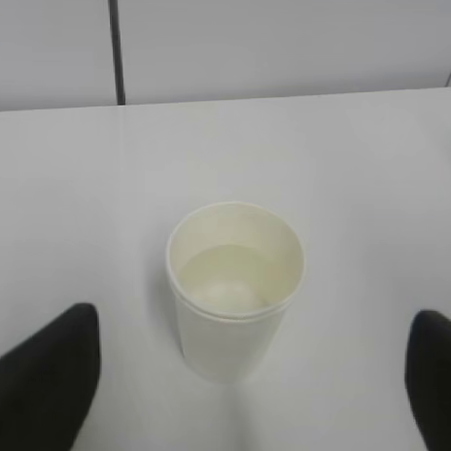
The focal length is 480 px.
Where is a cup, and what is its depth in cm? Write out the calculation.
Pixel: (233, 256)
Endpoints: (185, 359), (261, 208)
Size in pixels = √((261 − 185)² + (359 − 208)²) = 169 px
True size ≈ 9.3 cm
Distance from the camera = focal length × true size / size in pixels = 480 × 9.3 / 169 = 26.4 cm
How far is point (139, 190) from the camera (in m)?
0.378
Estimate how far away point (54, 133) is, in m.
0.418
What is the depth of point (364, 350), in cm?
29.5
